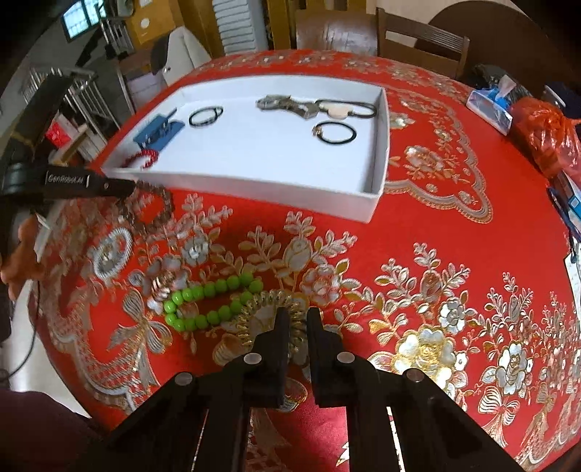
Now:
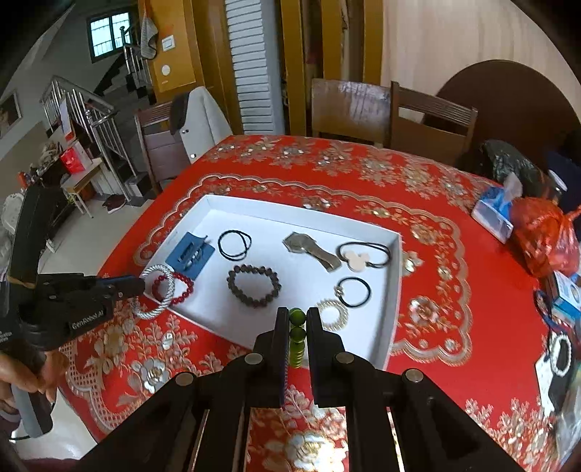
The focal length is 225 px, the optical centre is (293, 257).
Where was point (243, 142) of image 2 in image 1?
[223, 60]
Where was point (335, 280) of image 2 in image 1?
[313, 124]
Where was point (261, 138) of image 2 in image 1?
[242, 55]
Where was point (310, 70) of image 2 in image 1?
[292, 4]
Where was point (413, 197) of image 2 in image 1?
[400, 82]
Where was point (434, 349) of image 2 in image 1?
[447, 197]
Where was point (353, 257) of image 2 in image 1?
[333, 108]
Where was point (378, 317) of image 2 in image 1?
[368, 155]
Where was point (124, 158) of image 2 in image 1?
[109, 118]
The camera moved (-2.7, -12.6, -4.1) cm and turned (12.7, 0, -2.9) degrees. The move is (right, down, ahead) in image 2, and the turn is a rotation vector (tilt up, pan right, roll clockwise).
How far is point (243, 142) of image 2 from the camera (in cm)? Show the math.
In image 1: (223, 60)
Lens distortion: too large to triangulate
Depth ≈ 58.5 cm
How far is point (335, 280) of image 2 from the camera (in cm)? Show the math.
In image 1: (313, 124)
Lens distortion: too large to triangulate
Depth ≈ 29.1 cm
